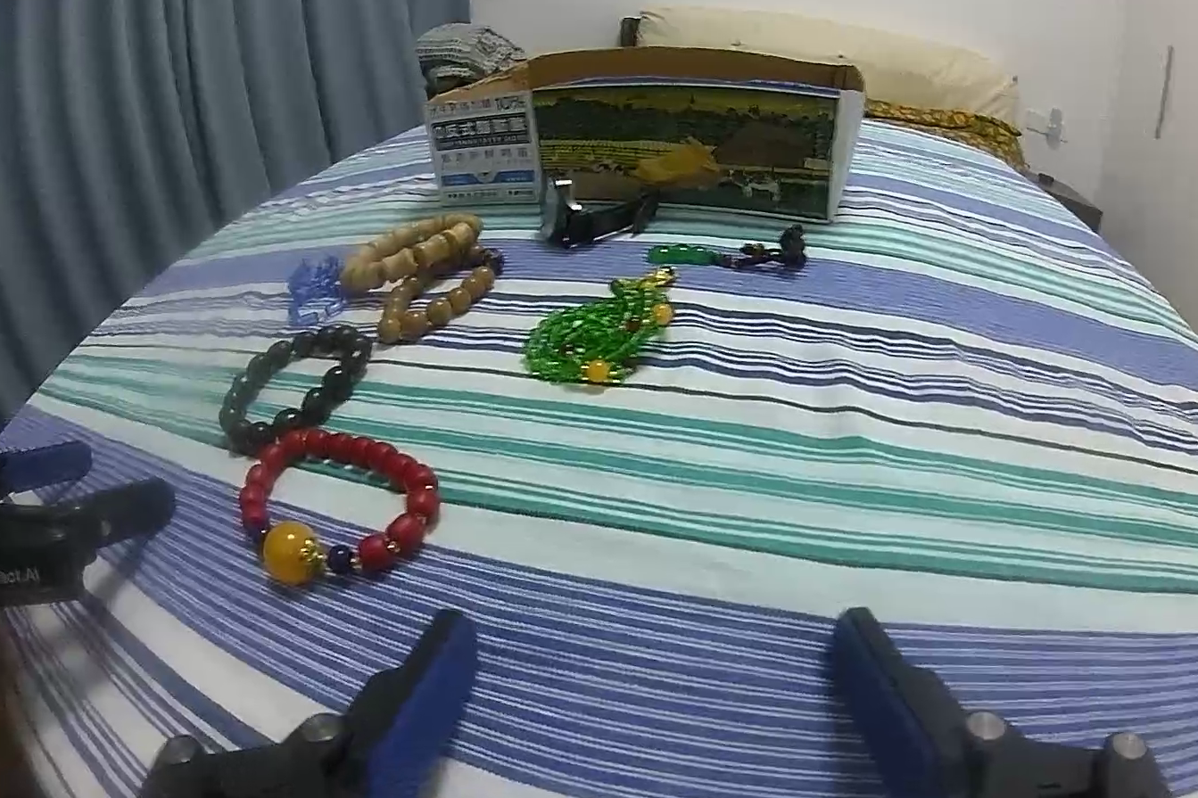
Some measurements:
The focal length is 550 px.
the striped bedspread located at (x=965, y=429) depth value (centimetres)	16
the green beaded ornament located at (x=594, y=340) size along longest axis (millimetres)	54
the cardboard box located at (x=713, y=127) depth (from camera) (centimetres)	27
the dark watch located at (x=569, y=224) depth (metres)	0.26
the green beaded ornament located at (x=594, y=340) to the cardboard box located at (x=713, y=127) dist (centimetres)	18
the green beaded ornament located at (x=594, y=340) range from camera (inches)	7
